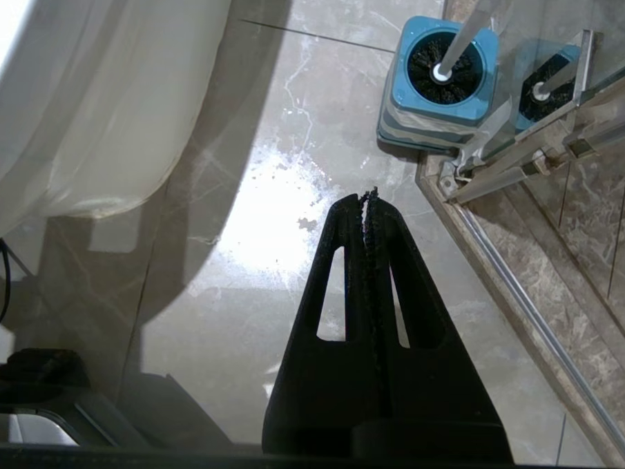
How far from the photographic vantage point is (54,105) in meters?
0.276

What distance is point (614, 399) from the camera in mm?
552

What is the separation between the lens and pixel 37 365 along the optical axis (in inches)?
19.62

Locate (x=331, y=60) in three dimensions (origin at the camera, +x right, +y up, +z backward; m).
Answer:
(0.024, 0.240, -0.617)

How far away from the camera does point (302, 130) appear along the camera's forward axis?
2.009 feet

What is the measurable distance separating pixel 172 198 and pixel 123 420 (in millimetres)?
294

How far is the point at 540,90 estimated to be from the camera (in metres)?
0.352

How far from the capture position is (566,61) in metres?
0.318

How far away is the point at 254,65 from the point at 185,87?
11.5 cm

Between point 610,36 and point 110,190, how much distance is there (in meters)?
0.493

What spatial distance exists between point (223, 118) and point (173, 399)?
383 mm

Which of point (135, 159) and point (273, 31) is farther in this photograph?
point (273, 31)

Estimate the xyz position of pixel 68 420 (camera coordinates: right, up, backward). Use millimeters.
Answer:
(-198, -150, -358)

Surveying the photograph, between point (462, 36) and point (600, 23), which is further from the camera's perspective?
point (462, 36)

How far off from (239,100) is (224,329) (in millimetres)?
311

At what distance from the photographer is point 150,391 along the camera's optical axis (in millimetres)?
591

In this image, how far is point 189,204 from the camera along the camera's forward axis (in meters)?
0.605

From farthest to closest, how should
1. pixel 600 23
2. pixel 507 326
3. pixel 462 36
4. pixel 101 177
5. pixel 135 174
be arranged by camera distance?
1. pixel 507 326
2. pixel 135 174
3. pixel 101 177
4. pixel 462 36
5. pixel 600 23

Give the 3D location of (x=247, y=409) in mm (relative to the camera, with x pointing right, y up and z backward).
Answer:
(-89, -233, -591)

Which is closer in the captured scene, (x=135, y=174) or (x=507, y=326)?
(x=135, y=174)

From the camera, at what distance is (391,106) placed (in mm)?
476

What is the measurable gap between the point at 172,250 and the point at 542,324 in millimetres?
487

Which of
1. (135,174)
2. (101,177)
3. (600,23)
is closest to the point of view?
(600,23)
